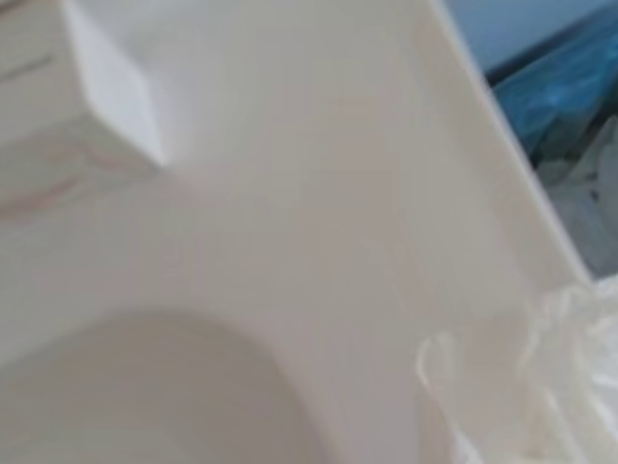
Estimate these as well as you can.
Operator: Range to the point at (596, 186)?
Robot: Roughly 1.022 m.
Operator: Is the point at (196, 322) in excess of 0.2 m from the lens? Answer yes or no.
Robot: yes
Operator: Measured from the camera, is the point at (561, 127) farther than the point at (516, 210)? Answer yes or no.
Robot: yes
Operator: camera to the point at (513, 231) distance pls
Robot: 0.386 m or so.
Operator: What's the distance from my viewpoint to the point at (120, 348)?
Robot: About 0.424 m.
